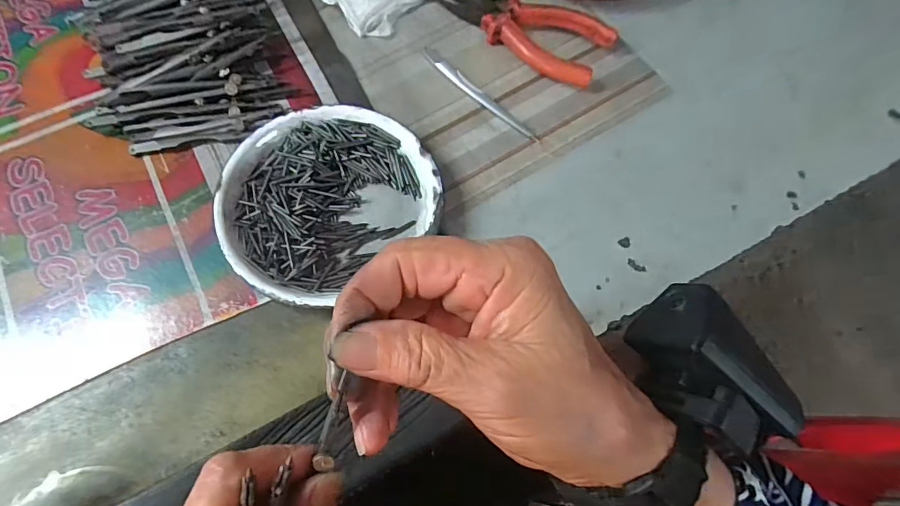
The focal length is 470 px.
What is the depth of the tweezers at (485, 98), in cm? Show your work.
Edges: (424, 51), (533, 141)
Physical span across the view ≈ 9.7 cm
Span in pixels = √((533 - 424)² + (141 - 51)²) = 141 px
Distance = focal length × physical span / span in pixels = 470 × 9.7 / 141 = 32.3 cm
